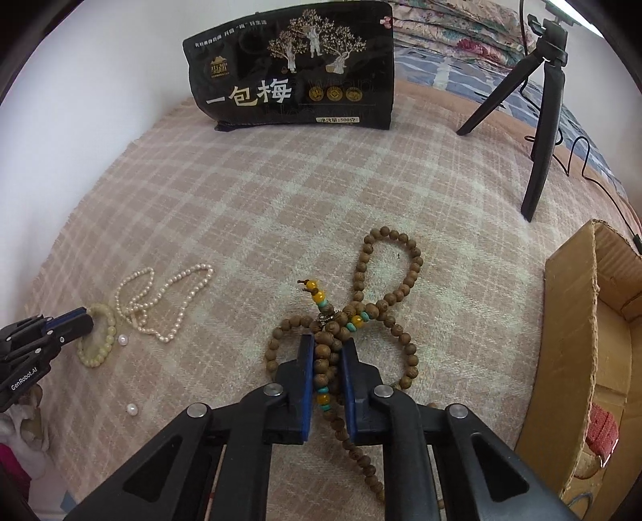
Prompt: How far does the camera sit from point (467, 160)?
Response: 196 mm

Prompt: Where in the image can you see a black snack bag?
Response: (293, 72)

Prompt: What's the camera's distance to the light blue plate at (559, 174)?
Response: Not visible

